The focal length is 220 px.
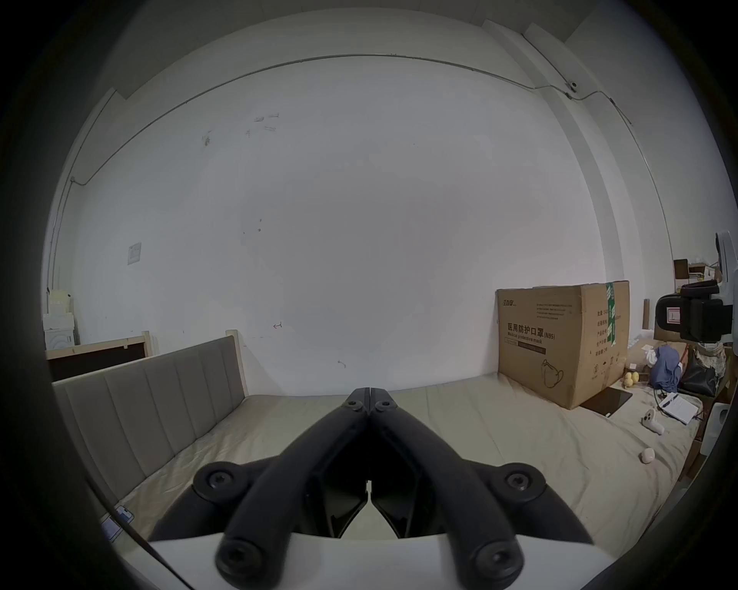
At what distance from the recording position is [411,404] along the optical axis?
0.905 m

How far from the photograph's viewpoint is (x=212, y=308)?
1086mm

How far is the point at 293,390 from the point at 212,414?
1.572 ft

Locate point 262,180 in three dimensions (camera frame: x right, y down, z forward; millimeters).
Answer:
(-653, -703, 1110)

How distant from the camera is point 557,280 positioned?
1.165m

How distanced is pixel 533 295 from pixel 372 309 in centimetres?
80.8

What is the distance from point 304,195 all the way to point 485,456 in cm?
142.5

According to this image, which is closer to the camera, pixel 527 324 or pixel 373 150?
pixel 527 324

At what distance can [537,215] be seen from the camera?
45.62 inches

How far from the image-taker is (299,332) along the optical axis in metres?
1.110

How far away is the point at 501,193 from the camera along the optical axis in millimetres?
1153

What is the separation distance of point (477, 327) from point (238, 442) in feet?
4.227

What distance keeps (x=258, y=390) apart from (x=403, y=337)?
0.890 meters

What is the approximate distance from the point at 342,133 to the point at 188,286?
138.3 cm

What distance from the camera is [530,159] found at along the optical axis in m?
1.159

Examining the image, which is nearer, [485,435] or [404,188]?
[485,435]

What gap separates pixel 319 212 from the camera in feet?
3.677

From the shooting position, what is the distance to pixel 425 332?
44.70 inches

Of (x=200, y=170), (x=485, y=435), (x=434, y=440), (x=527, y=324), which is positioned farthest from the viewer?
(x=200, y=170)

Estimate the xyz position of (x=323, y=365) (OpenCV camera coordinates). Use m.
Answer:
(-0.245, 0.377, 1.111)

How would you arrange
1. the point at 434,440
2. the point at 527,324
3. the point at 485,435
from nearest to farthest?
the point at 434,440, the point at 485,435, the point at 527,324

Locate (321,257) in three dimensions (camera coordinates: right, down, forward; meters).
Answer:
(-0.251, -0.203, 1.119)

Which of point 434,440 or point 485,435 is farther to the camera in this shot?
point 485,435
